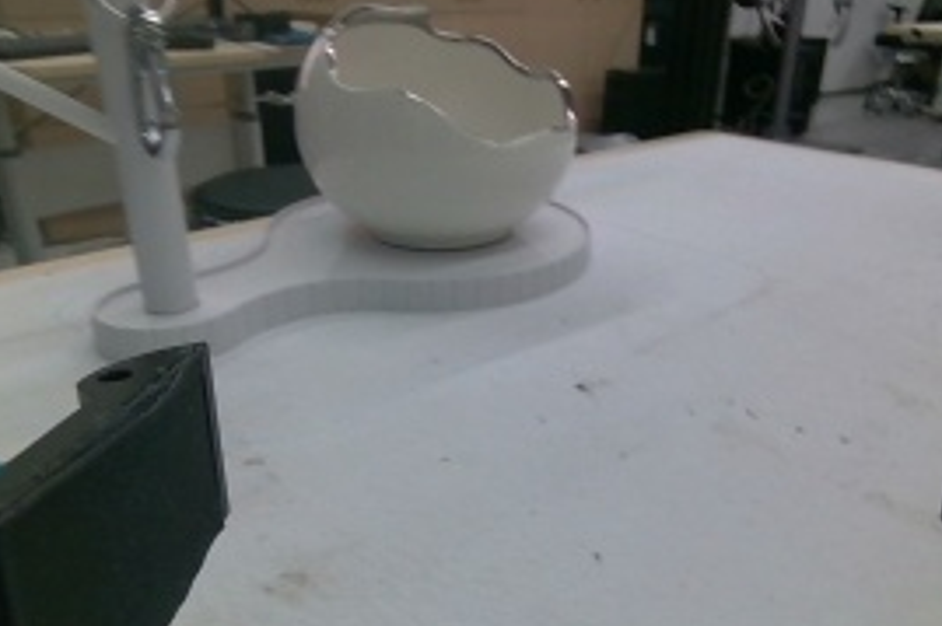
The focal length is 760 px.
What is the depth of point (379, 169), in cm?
33.0
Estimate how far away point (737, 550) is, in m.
0.198
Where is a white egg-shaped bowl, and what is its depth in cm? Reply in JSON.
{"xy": [432, 124], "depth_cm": 31.7}
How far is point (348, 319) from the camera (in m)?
0.325
